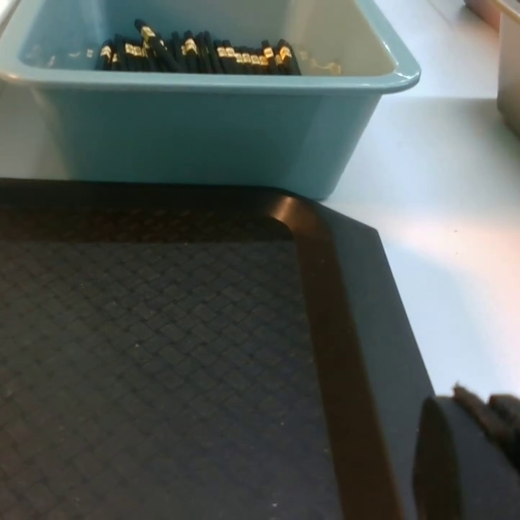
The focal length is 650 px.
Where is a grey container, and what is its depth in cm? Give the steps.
Pixel: (185, 128)
Opposite edges: (35, 99), (379, 99)
Size in the image = 379 − 35 = 344 px
True size ≈ 18.9 cm
Distance = focal length × true size ÷ size in the image = 650 × 18.9 ÷ 344 = 35.7 cm
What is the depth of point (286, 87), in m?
0.353
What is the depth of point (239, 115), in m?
0.371
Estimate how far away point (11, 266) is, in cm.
34.5
